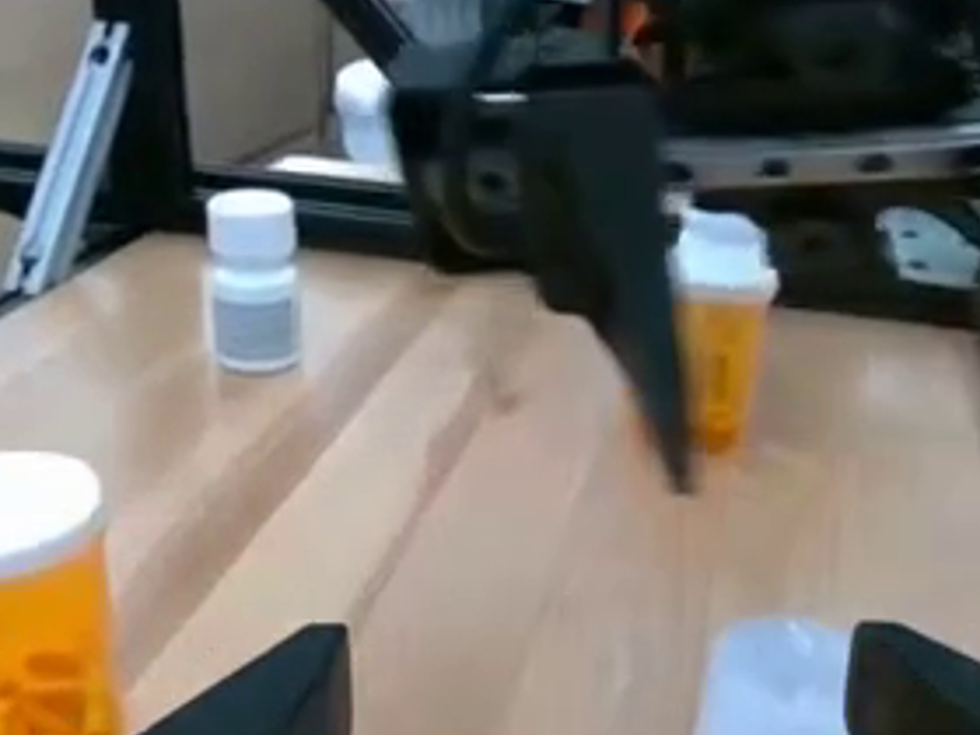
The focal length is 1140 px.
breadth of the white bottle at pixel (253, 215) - 3 centimetres
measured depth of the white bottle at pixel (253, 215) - 43 centimetres
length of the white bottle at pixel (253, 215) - 7 centimetres
